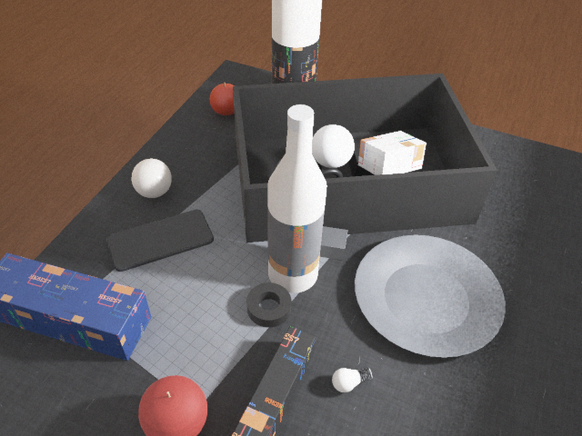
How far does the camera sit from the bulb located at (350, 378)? approx. 71.7 centimetres
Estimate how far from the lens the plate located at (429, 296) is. approx. 83.6 centimetres
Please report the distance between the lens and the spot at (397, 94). approx. 103.5 centimetres
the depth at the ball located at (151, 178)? approx. 91.5 centimetres
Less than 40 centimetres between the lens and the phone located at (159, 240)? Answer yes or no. no
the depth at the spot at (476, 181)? approx. 86.4 centimetres
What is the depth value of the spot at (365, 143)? approx. 91.4 centimetres
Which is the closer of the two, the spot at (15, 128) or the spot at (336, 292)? the spot at (336, 292)
